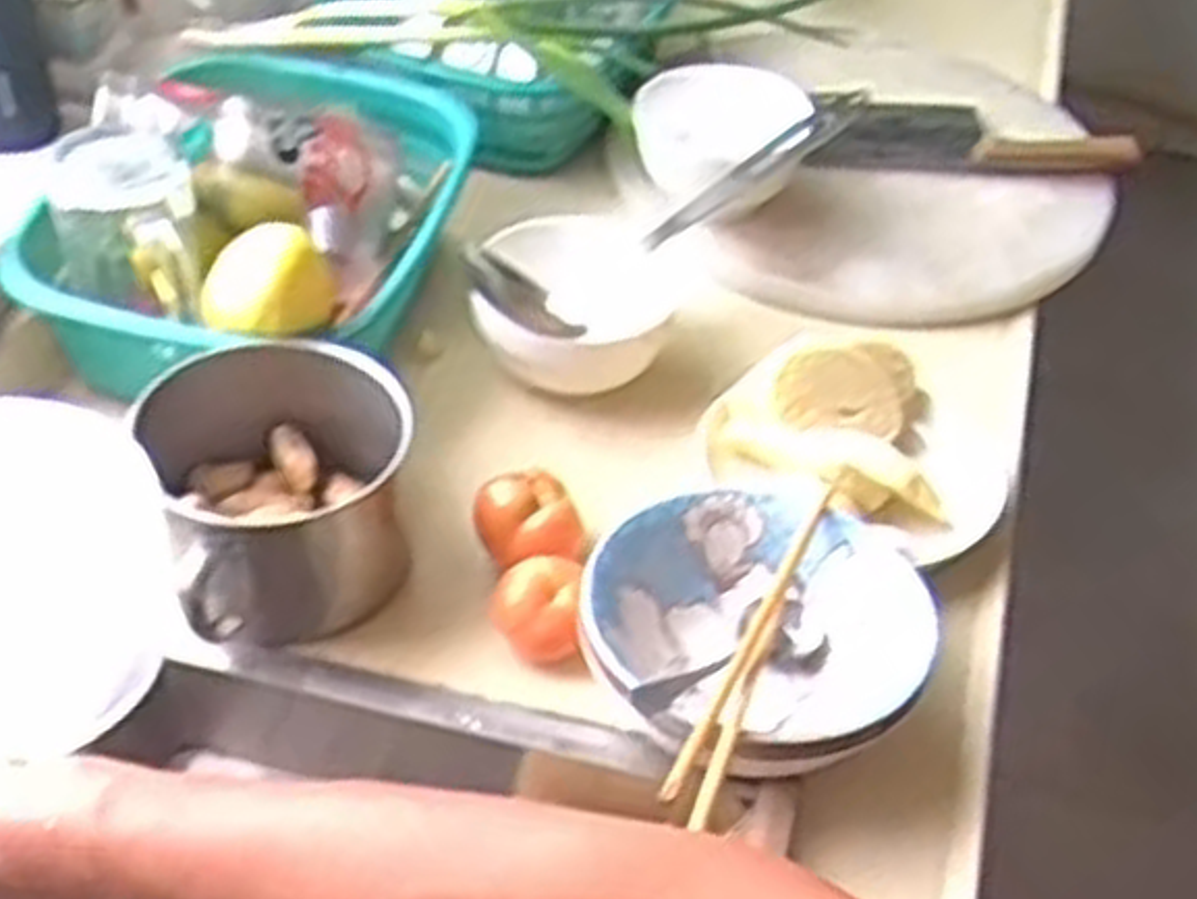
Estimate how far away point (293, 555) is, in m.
0.746
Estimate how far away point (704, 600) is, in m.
0.734
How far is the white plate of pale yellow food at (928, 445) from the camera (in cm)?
87.6
